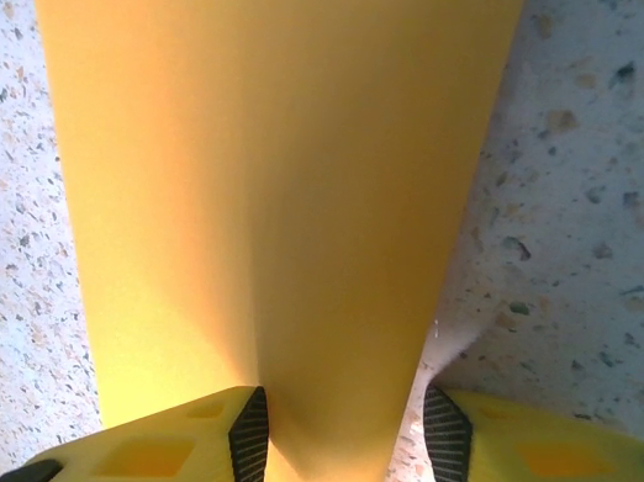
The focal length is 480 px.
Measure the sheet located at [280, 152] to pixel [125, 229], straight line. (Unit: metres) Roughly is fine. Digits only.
0.05
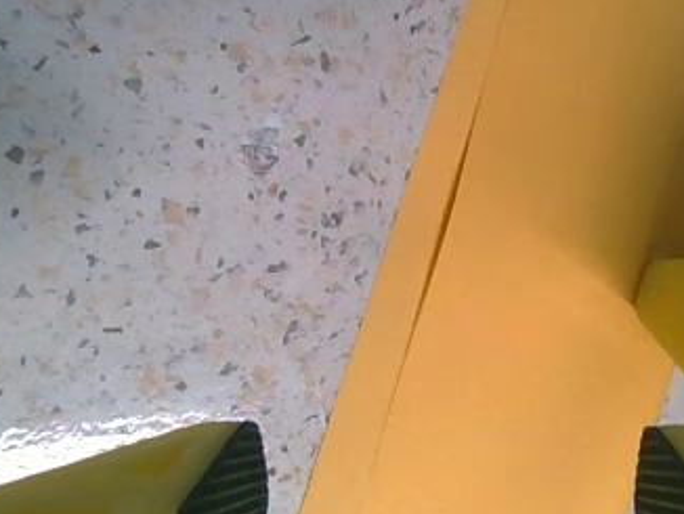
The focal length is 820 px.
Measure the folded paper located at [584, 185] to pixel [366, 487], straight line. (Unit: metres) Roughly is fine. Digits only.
0.09
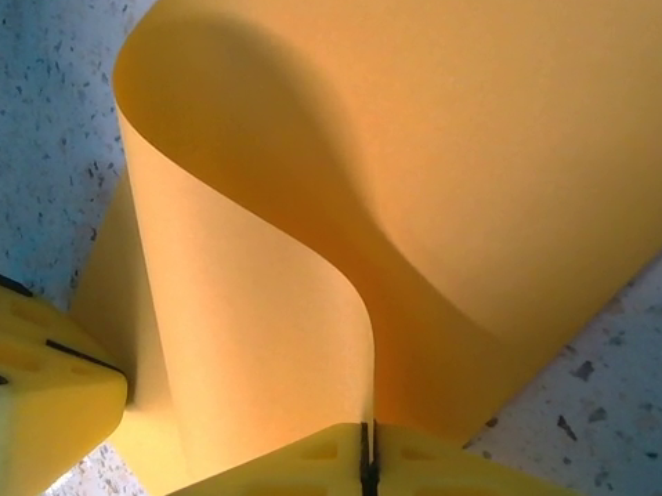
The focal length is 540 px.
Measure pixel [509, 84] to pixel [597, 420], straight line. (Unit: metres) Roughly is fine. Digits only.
0.05
